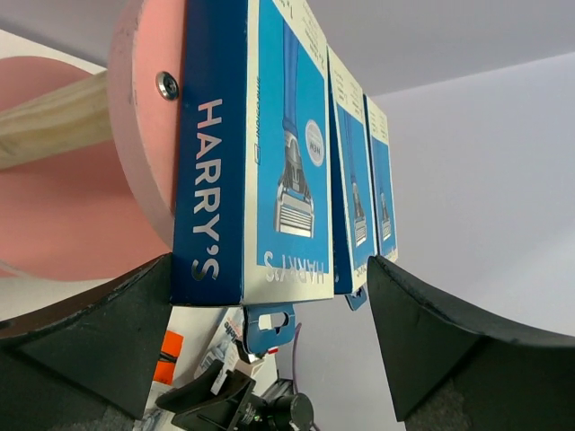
Verify: point (234, 194) has smaller depth from the camera than point (450, 180). Answer yes or no.
Yes.

what is distance of point (238, 303) to the camera
I need it in mm. Just the number.
127

How much farther into the scene does point (120, 24) lie than point (490, 400)? I need it in mm. Just the number.
85

